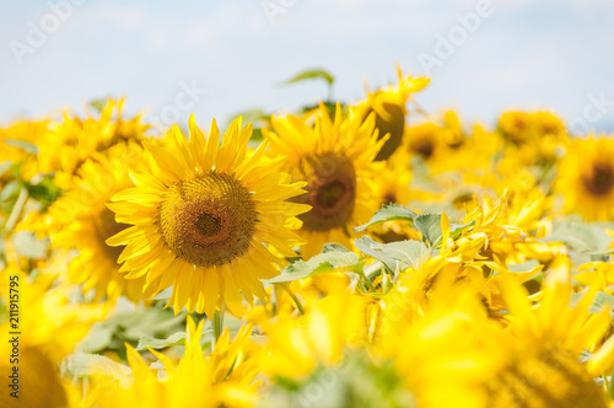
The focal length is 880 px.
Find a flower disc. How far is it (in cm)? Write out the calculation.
Position in the image: (208, 219)
Endpoints: (162, 227), (254, 210)
Span in pixels = √((254 - 162)² + (227 - 210)²) = 94 px
True span ≈ 9.8 cm
Distance = focal length × true span / span in pixels = 880 × 9.8 / 94 = 91.7 cm
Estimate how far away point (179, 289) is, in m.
0.91
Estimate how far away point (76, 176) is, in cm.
113.0
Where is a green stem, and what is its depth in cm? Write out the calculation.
Position in the image: (217, 326)
Endpoints: (213, 349), (222, 305)
Span in pixels = √((222 - 213)² + (349 - 305)²) = 45 px
True span ≈ 4.4 cm
Distance = focal length × true span / span in pixels = 880 × 4.4 / 45 = 86.0 cm
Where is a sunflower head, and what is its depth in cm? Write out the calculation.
Position in the image: (208, 218)
Endpoints: (144, 289), (267, 144)
Span in pixels = √((267 - 144)² + (289 - 144)²) = 190 px
True span ≈ 19.8 cm
Distance = focal length × true span / span in pixels = 880 × 19.8 / 190 = 91.7 cm
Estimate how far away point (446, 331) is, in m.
0.55
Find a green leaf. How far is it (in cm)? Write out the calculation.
Position in the image: (321, 264)
Endpoints: (265, 280), (356, 255)
Span in pixels = √((356 - 265)² + (280 - 255)²) = 94 px
True span ≈ 8.5 cm
Distance = focal length × true span / span in pixels = 880 × 8.5 / 94 = 79.6 cm
